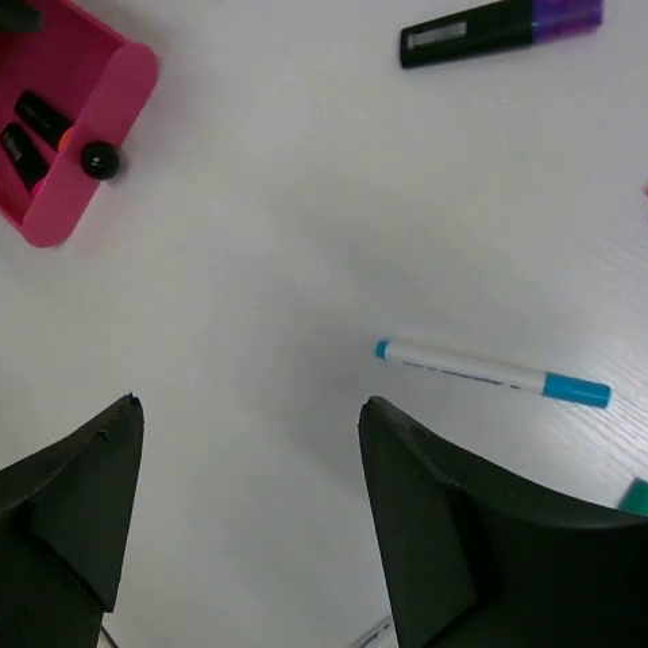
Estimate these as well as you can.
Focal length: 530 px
- forward distance from fingertips along the tool axis to the purple highlighter at <510, 23> (millimeters): 232
- the purple highlighter at <510, 23> left/right of gripper: right
